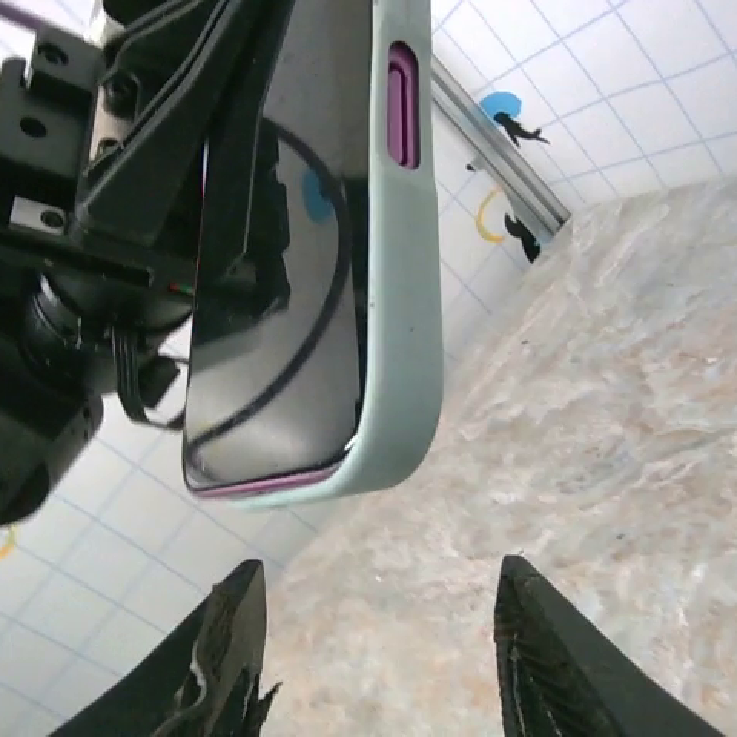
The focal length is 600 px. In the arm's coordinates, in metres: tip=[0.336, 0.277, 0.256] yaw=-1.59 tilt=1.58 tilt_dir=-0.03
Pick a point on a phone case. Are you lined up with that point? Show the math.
Phone case: at (407, 307)
Where the gripper would land if it went straight down: (382, 588)
Error right in the image ≈ 0.035 m
Error up in the image ≈ 0.001 m
Image right, in the arm's axes = (cos(yaw), sin(yaw)) = (cos(-1.59), sin(-1.59)) = (-0.019, -1.000)
Image up, in the arm's axes = (-sin(yaw), cos(yaw)) = (1.000, -0.019)
Move = error right × image right + error up × image up = 0.035 × (-0.019, -1.000) + 0.001 × (1.000, -0.019) = (0.000, -0.035) m
Target = tip + move = (0.336, 0.277) + (0.000, -0.035) = (0.336, 0.242) m
Length of the move = √(0.000² + (-0.035)²) = 0.035 m
Lined up (within 0.02 m)? 0.035 ≥ 0.02, so no
